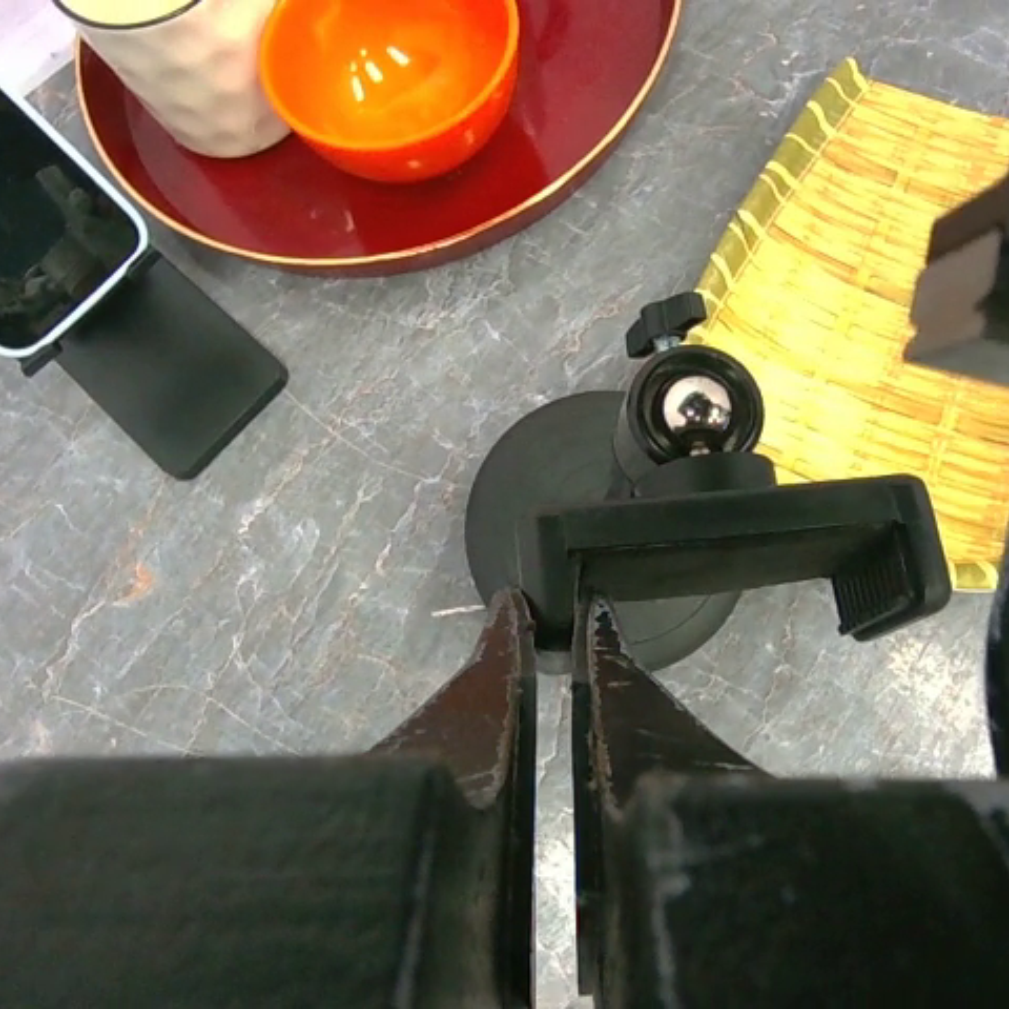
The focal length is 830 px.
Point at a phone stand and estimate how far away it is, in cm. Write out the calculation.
Pixel: (160, 356)
Edges: (112, 419), (215, 305)
Span in pixels = sqrt((215 - 112)^2 + (419 - 305)^2) = 154 px
True span ≈ 6.9 cm
Distance from the camera = focal length * true span / span in pixels = 830 * 6.9 / 154 = 37.2 cm
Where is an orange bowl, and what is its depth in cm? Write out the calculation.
Pixel: (394, 85)
Edges: (265, 91), (511, 91)
Span in pixels = 511 - 265 = 246 px
True span ≈ 10.2 cm
Distance from the camera = focal length * true span / span in pixels = 830 * 10.2 / 246 = 34.4 cm
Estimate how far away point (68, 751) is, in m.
0.340
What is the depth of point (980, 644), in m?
0.312
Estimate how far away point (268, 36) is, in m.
0.345
